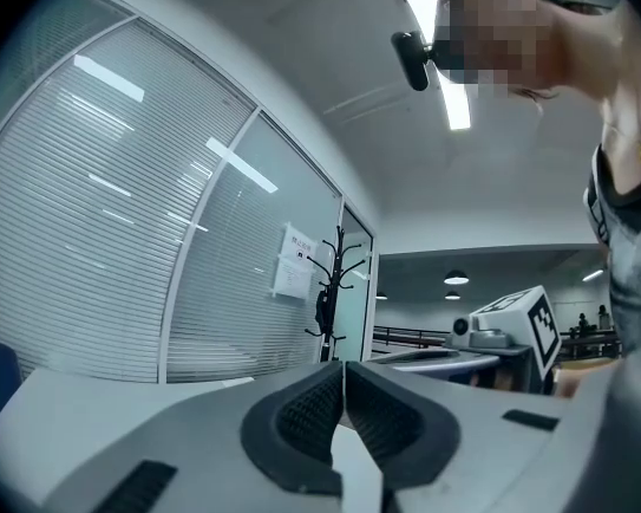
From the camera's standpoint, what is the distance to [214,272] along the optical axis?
81.4 cm

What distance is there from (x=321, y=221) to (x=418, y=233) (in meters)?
1.47

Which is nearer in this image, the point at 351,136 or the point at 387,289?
the point at 351,136

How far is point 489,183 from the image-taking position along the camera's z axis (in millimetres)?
1851

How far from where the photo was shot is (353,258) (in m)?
1.99

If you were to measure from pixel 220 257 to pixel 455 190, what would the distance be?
9.535 feet

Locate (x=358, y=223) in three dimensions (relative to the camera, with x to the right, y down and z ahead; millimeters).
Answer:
(453, -399, 2118)

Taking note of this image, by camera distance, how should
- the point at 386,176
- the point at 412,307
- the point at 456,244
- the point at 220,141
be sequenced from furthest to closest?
the point at 412,307
the point at 386,176
the point at 456,244
the point at 220,141

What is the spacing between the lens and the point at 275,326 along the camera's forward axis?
105.1cm

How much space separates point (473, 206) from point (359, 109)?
6.275 feet

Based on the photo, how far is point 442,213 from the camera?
210.5cm

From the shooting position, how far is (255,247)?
3.307ft

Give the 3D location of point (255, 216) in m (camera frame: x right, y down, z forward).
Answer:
(-0.381, -0.233, 1.021)

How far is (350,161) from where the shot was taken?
192.7cm

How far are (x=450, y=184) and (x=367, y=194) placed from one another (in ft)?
4.36

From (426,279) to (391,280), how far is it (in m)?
0.88

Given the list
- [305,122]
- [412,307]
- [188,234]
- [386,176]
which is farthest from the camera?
[412,307]

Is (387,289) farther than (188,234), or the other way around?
(387,289)

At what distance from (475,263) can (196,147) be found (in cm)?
466.6

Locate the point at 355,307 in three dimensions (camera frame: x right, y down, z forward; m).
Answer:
(0.395, 0.580, 1.924)

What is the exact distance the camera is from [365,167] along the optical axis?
2.25 metres

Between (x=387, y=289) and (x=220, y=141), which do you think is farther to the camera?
(x=387, y=289)

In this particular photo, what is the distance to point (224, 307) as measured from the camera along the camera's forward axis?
83.5cm
